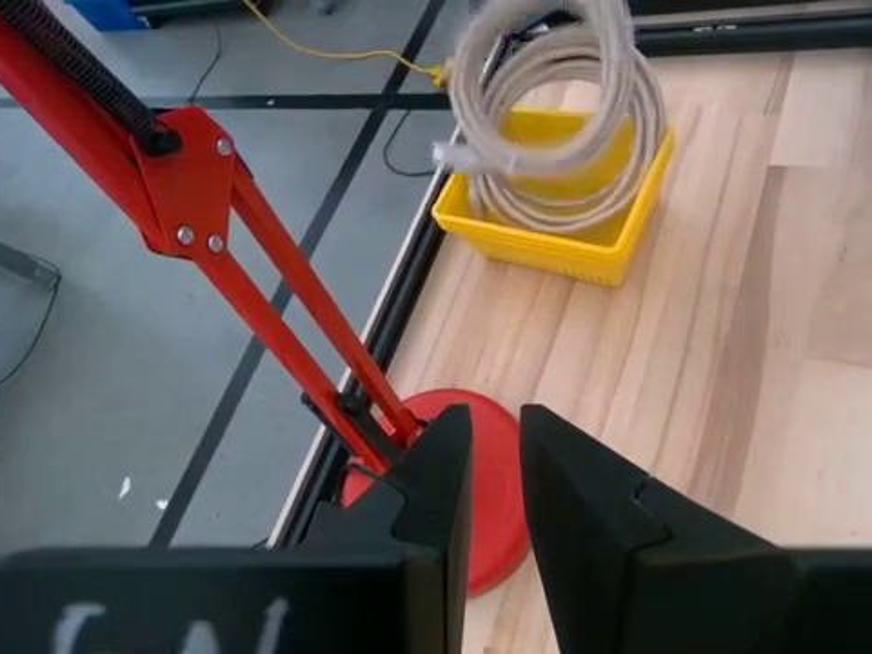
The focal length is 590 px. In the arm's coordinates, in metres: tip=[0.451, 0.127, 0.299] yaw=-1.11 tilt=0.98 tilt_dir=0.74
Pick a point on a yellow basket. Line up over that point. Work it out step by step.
Yellow basket: at (587, 255)
Where the gripper would land: (659, 625)
Error right in the image ≈ 0.002 m
Error up in the image ≈ 0.218 m
Image right, in the arm's axes = (cos(yaw), sin(yaw)) = (cos(-1.11), sin(-1.11)) = (0.445, -0.896)
Image up, in the arm's axes = (-sin(yaw), cos(yaw)) = (0.896, 0.445)
Move = error right × image right + error up × image up = 0.002 × (0.445, -0.896) + 0.218 × (0.896, 0.445) = (0.196, 0.095) m
Goal = tip + move = (0.451, 0.127) + (0.196, 0.095) = (0.647, 0.222) m
Length of the move = √(0.196² + 0.095²) = 0.218 m
Lined up before moving (within 0.02 m)? 0.218 ≥ 0.02, so no
